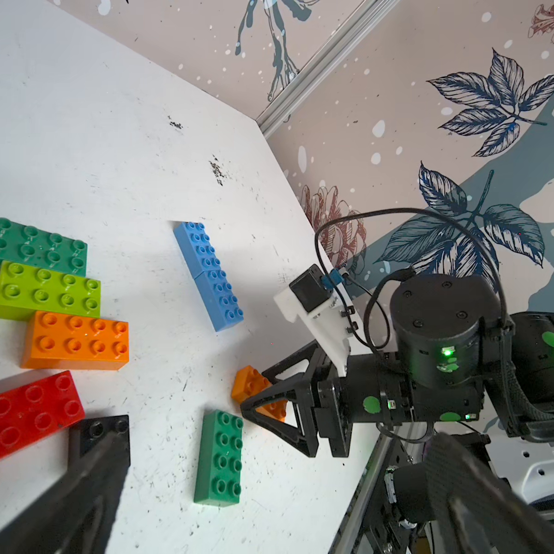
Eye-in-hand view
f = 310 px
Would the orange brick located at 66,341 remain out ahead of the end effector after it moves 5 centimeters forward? Yes.
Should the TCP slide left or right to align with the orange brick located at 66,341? Left.
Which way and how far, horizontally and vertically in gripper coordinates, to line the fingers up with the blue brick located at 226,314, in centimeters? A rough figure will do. Left 5 centimeters and down 11 centimeters.
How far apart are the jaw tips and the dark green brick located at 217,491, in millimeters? 186 millimeters.
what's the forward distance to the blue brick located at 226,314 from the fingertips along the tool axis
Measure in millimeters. 228 millimeters.
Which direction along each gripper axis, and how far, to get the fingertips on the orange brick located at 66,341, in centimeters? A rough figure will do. Left 14 centimeters, down 5 centimeters and forward 11 centimeters.
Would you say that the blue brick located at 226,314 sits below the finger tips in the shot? No.
